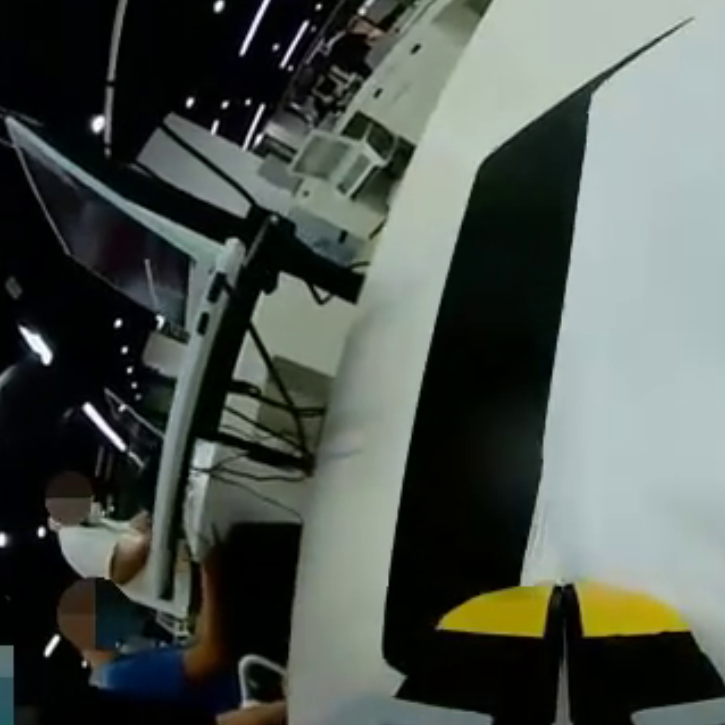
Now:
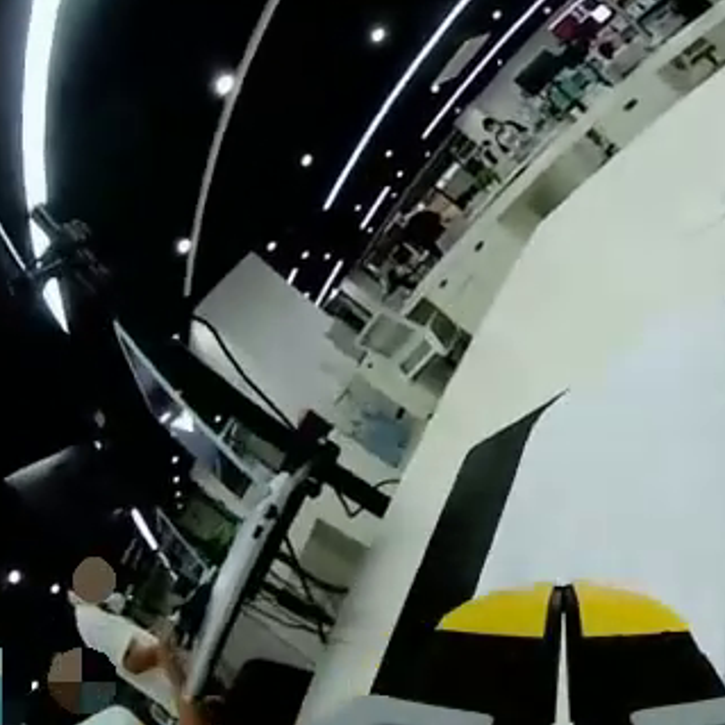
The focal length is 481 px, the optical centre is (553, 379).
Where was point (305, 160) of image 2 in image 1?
[218, 5]
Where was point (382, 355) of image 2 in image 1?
[319, 179]
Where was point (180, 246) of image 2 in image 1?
[95, 124]
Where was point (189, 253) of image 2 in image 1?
[105, 126]
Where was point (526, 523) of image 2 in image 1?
[649, 176]
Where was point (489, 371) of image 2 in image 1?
[486, 95]
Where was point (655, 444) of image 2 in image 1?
out of view
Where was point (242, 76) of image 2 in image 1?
out of view
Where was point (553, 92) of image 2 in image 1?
out of view
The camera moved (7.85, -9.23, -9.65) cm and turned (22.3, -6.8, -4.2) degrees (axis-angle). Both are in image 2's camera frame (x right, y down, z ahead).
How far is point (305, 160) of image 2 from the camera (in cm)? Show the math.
In image 1: (218, 5)
Lens distortion: too large to triangulate
Depth by eye ≈ 417.8 cm
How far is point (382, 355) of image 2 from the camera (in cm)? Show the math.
In image 1: (319, 179)
Lens distortion: too large to triangulate
Depth by eye ≈ 332.6 cm
